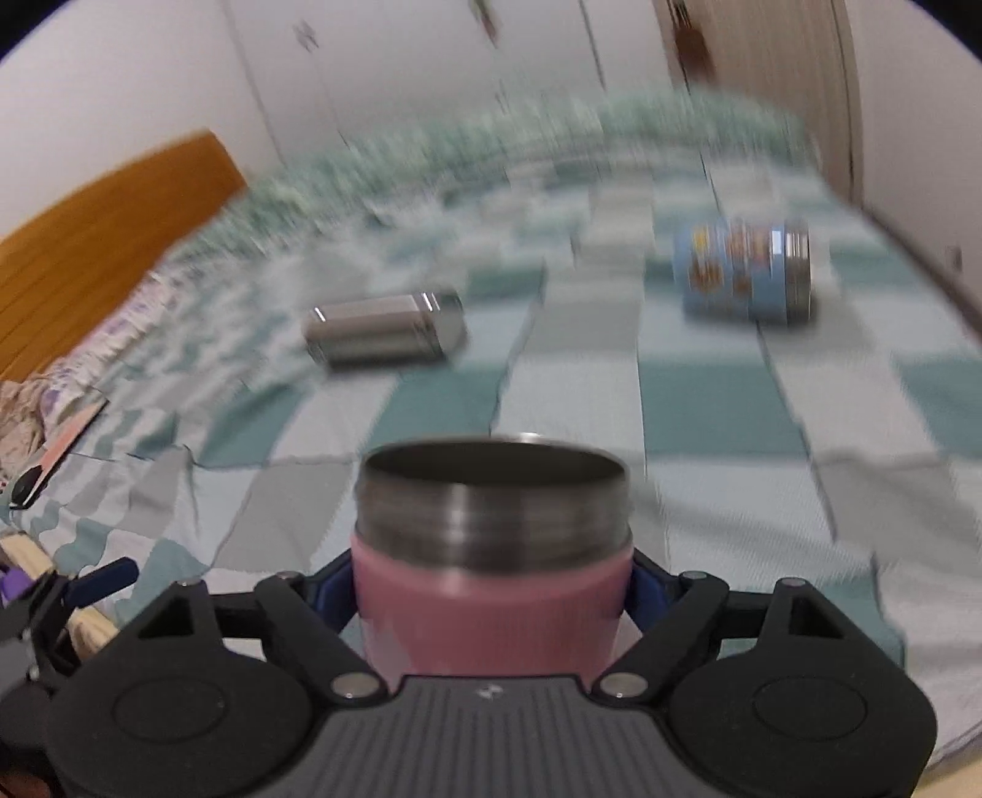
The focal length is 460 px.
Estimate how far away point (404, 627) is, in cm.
10.1
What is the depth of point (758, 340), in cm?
30.5
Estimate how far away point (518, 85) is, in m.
1.55
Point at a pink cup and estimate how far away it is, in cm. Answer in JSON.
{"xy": [492, 552], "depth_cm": 9.5}
